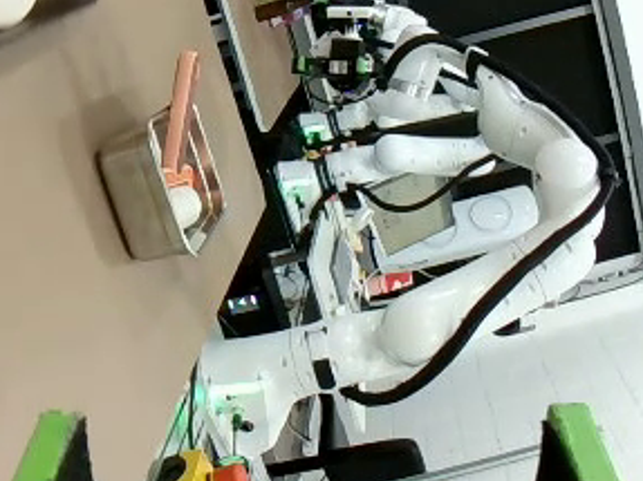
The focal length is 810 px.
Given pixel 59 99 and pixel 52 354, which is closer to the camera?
pixel 52 354

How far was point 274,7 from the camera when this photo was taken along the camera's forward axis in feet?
8.832

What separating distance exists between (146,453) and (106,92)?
32.9 centimetres

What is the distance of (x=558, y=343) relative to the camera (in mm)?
4628

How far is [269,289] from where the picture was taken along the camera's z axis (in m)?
3.231

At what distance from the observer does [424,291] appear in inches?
45.39

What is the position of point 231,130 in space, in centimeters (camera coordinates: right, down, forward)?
(-13.6, -16.6, 122.0)

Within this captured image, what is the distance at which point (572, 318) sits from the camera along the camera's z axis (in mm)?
4824

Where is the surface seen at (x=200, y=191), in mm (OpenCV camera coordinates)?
(-123, -50, 823)

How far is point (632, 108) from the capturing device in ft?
15.114

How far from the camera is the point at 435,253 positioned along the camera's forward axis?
444.1 cm

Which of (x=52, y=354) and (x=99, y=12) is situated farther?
(x=99, y=12)

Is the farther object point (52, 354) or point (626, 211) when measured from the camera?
point (626, 211)

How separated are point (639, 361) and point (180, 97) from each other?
394.8cm

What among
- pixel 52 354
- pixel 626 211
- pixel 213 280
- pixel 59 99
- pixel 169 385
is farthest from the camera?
pixel 626 211

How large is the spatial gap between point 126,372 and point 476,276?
652 mm

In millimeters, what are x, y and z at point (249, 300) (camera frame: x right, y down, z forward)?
(-290, 246, 3286)

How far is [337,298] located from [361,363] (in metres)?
1.359

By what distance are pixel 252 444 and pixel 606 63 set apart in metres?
4.162

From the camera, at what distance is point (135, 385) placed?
631mm

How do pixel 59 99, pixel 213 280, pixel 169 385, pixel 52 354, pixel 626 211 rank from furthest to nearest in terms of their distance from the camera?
pixel 626 211 > pixel 213 280 > pixel 169 385 > pixel 59 99 > pixel 52 354

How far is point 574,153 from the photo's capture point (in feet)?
3.727

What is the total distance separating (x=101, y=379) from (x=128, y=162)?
0.607 feet
